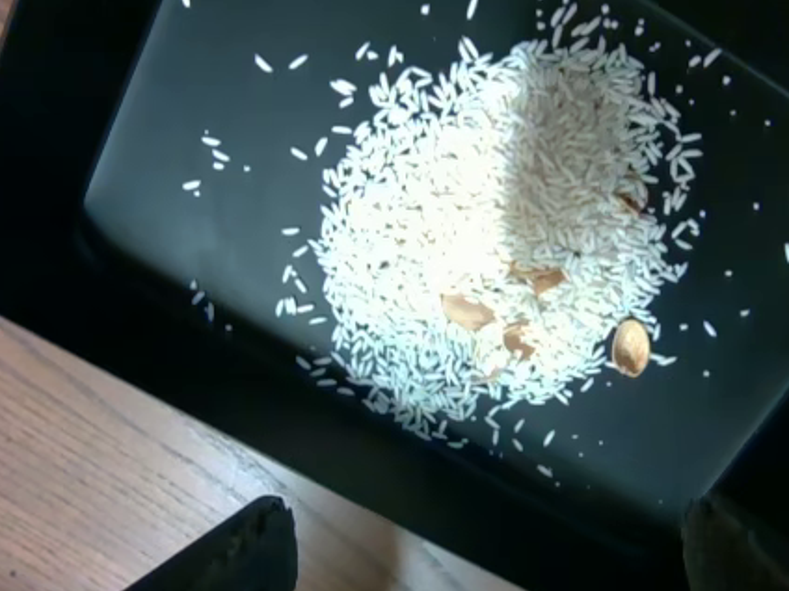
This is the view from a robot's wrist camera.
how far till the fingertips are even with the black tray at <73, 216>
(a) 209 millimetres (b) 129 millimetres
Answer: (b) 129 millimetres
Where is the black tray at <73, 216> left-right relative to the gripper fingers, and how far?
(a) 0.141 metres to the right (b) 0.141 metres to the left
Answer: (b) 0.141 metres to the left
